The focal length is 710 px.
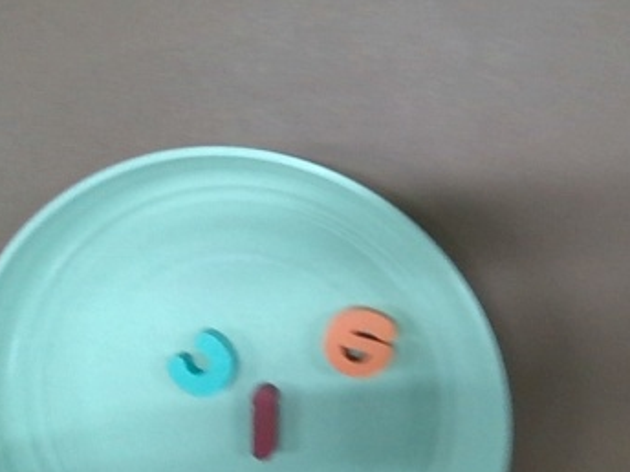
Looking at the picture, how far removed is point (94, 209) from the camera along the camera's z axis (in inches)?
9.71

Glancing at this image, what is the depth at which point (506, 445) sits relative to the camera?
23.8 centimetres

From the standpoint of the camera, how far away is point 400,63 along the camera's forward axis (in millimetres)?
247

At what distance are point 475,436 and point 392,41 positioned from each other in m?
0.141

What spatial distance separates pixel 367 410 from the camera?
10.20 inches

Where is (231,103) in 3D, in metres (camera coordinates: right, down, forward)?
(-0.029, -0.047, 0.256)

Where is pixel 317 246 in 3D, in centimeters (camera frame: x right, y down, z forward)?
(0.1, 0.4, 25.1)

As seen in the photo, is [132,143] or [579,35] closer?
[579,35]

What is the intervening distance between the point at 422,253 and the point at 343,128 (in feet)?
0.174

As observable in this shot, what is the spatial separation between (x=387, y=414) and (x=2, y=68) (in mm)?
189

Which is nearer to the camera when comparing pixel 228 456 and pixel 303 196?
pixel 303 196

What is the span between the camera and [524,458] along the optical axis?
10.24 inches

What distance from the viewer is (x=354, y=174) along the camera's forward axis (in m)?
0.254

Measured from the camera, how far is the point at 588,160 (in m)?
0.244

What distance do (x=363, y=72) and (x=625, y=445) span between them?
0.167m

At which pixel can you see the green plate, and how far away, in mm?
(65,295), 259 mm

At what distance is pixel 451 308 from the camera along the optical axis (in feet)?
0.783

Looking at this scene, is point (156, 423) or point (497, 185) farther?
point (156, 423)
